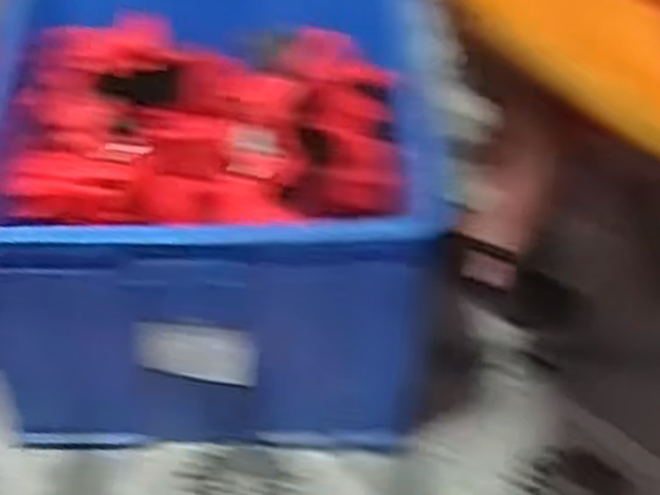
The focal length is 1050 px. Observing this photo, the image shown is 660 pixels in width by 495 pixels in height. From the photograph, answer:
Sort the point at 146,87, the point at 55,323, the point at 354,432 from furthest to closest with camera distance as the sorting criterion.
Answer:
the point at 146,87, the point at 354,432, the point at 55,323

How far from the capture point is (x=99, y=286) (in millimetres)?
1028

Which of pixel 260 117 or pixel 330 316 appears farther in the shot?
pixel 260 117

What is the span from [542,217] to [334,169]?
0.374 meters

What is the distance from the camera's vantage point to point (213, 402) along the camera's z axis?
1.091 m

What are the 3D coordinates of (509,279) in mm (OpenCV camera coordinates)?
(226, 42, 1370)

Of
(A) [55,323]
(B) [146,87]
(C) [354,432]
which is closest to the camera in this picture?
(A) [55,323]

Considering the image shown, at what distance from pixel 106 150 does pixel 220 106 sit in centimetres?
15.3

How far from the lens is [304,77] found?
129.9 centimetres

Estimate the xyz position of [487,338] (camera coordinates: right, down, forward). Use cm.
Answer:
(18.8, 11.1, 129.4)

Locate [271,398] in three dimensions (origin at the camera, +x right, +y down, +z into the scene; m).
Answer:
(-0.062, 0.159, 1.099)

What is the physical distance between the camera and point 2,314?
1.078 m

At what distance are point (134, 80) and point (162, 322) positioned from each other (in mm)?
384

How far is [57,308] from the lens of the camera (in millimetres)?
1026

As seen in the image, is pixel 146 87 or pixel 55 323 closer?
pixel 55 323

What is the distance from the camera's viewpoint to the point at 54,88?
129.9 cm

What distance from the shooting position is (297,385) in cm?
110.2

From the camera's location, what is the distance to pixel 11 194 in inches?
46.76

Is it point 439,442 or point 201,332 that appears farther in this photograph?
point 439,442

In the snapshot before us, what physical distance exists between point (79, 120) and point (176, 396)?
0.420 m

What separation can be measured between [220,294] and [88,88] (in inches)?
16.08

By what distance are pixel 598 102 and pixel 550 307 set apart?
0.837 m

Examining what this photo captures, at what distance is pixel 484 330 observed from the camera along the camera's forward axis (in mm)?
1300
